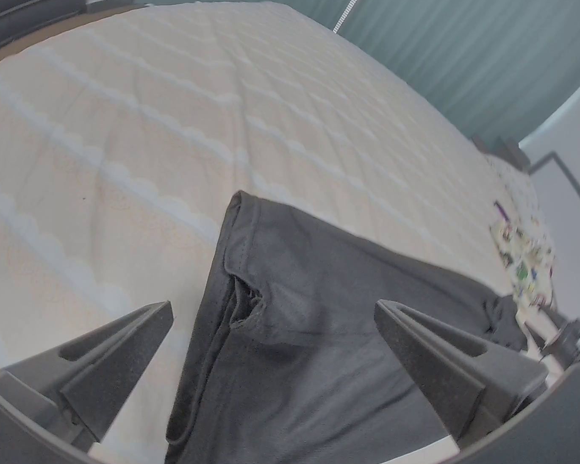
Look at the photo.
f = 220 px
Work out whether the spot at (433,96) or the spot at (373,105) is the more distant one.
The spot at (433,96), by depth.
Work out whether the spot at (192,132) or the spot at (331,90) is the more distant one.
The spot at (331,90), by depth.
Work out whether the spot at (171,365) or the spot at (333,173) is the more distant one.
The spot at (333,173), by depth.
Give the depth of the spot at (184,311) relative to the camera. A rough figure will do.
Maybe 125 mm.
